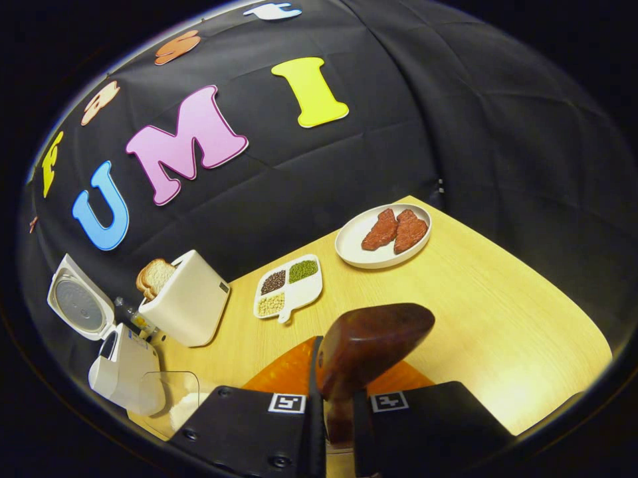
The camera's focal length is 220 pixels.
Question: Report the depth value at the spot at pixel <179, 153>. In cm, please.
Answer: approx. 48.5 cm

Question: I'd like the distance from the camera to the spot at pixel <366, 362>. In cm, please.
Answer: approx. 5.7 cm

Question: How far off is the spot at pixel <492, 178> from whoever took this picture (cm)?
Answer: approx. 49.2 cm

